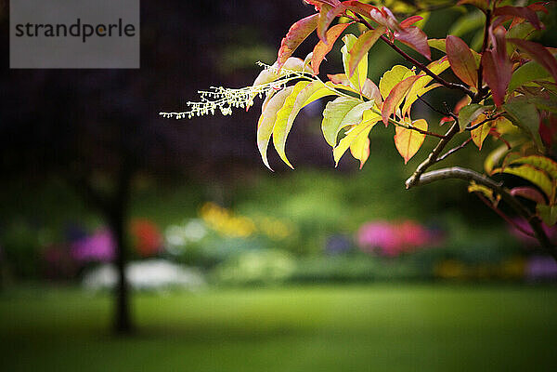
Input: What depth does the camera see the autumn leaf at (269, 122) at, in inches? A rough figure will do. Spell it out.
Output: Thirty-nine inches
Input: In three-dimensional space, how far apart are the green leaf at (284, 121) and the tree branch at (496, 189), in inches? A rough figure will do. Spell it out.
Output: Fourteen inches
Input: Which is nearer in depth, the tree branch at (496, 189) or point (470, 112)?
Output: Point (470, 112)
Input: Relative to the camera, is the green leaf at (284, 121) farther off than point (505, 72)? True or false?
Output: True
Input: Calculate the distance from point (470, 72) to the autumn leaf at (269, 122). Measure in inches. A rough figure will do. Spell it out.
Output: Ten inches
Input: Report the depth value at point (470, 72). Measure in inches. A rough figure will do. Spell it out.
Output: Thirty-six inches
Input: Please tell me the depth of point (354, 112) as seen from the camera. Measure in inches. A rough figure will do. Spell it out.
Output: Thirty-seven inches
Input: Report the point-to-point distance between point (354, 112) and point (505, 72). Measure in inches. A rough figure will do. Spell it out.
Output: Seven inches
